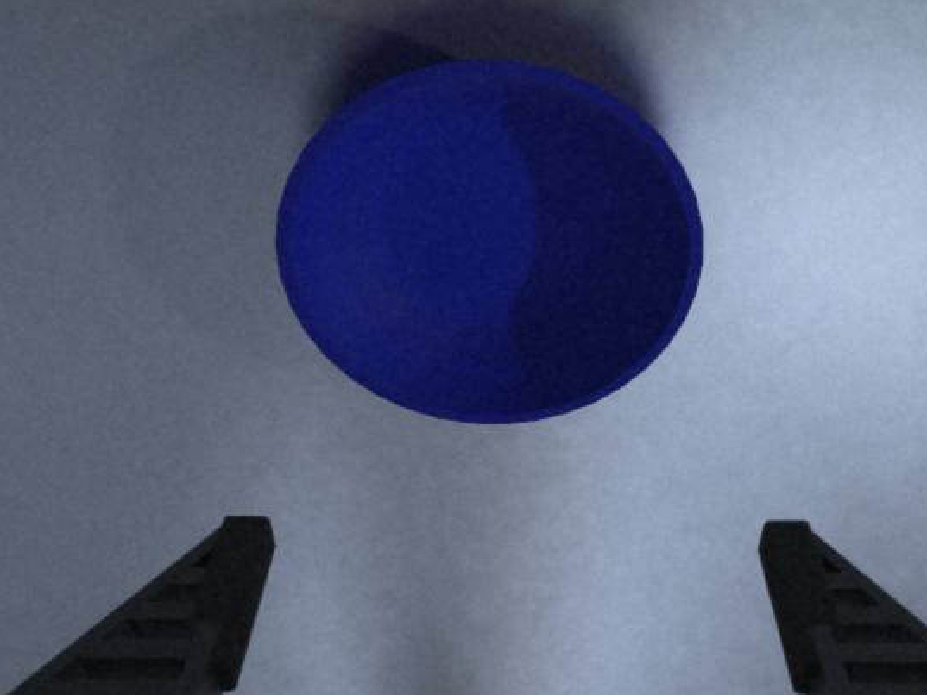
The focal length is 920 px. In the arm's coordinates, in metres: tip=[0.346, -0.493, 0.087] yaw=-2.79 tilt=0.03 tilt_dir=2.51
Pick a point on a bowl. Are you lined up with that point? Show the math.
Bowl: at (489, 242)
Where the gripper would land: (515, 238)
Error right in the image ≈ -0.006 m
Error up in the image ≈ -0.001 m
Image right, in the arm's axes = (cos(yaw), sin(yaw)) = (cos(-2.79), sin(-2.79)) = (-0.939, -0.344)
Image up, in the arm's axes = (-sin(yaw), cos(yaw)) = (0.344, -0.939)
Move = error right × image right + error up × image up = -0.006 × (-0.939, -0.344) + (-0.001) × (0.344, -0.939) = (0.005, 0.003) m
New position = tip + move = (0.346, -0.493) + (0.005, 0.003) = (0.351, -0.490) m
Length of the move = √(0.005² + 0.003²) = 0.006 m
Lined up (within 0.02 m)? 0.006 < 0.02, so yes
